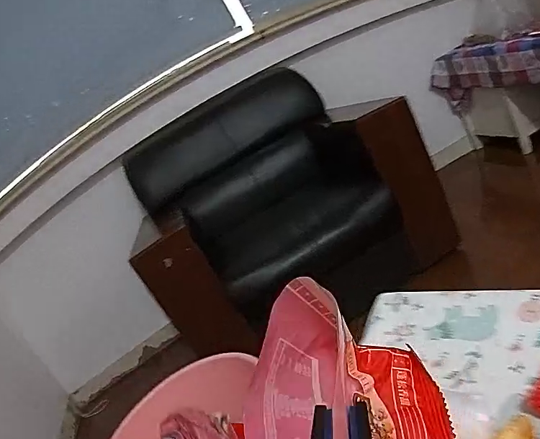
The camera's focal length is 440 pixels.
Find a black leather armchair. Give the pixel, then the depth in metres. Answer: (274,193), 1.6 metres
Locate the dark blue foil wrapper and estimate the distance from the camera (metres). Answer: no dark blue foil wrapper in this image
